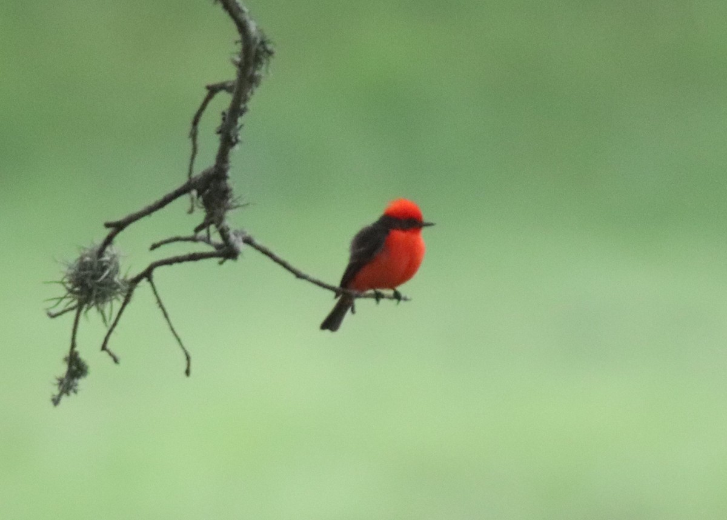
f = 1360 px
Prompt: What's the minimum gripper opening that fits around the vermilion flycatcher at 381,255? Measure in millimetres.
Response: Approx. 62 mm

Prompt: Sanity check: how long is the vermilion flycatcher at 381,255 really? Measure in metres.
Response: Approx. 0.138 m

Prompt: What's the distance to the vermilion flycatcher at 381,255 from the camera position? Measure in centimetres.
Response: Approx. 123.3 cm

